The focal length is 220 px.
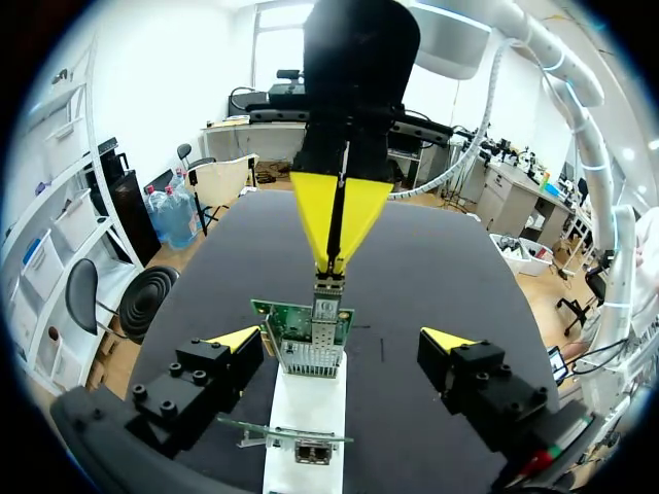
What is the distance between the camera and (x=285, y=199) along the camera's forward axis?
52.8cm

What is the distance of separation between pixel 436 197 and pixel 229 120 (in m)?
2.823

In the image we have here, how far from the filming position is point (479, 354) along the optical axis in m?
0.065

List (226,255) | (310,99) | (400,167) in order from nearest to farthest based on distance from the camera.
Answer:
(310,99), (226,255), (400,167)

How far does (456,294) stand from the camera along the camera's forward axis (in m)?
0.337

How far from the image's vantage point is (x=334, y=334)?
0.458 feet

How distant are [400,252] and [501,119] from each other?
3.038 metres

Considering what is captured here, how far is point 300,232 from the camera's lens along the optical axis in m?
0.432

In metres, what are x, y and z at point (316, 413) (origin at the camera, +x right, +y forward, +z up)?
(-0.025, 0.186, -0.175)

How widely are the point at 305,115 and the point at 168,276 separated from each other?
75.2cm

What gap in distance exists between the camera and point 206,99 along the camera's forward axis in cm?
180.6

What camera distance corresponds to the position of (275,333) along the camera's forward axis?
14.3 centimetres

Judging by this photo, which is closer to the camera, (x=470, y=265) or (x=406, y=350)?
(x=406, y=350)

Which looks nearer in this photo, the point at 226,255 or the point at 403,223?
the point at 226,255

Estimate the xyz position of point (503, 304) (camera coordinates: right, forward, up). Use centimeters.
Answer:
(31.6, 32.2, -10.1)

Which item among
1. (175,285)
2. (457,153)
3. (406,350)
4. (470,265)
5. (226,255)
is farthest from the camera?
(457,153)

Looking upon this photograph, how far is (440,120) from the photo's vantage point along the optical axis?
223.7cm

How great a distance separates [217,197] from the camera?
1.193 m

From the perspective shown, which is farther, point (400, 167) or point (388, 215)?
point (400, 167)

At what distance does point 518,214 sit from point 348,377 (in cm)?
201.3

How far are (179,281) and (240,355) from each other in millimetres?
328

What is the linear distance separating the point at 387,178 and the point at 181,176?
6.801 feet

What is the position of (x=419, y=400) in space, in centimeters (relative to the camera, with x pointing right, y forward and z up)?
(9.8, 20.6, -18.2)
